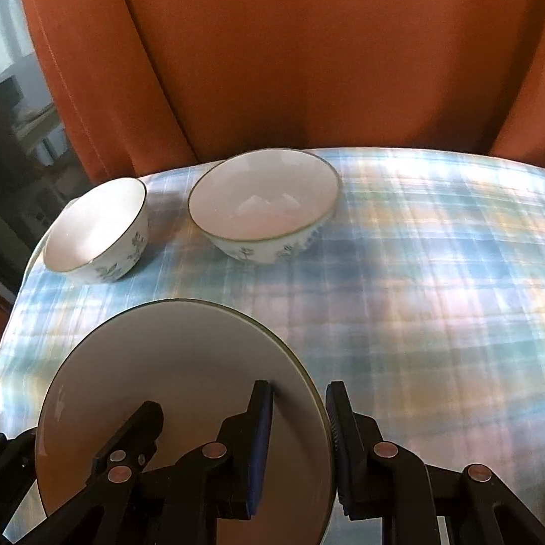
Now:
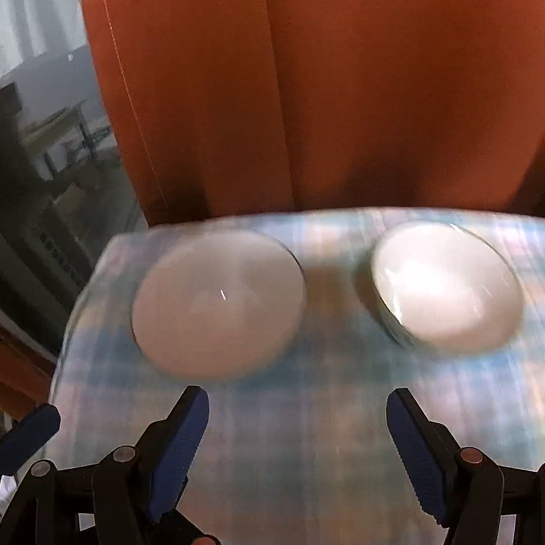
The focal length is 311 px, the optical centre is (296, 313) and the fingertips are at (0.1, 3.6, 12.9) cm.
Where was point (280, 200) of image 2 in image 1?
[181, 159]
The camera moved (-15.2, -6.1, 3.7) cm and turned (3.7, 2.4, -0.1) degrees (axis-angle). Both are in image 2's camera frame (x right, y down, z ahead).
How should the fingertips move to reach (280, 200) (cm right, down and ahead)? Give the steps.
Same point in image 1: (181, 159)
Lens distortion: too large to triangulate
Estimated depth: about 33.6 cm
Right of the camera: about -1.9 cm
Down from the camera: about -12.8 cm
From the fingertips = (right, down, depth) - fingertips = (-1.9, -12.8, 33.6) - (0.1, 3.6, 12.9) = (-2.0, -16.4, 20.7) cm
Would closing now pinch that exact spot? no
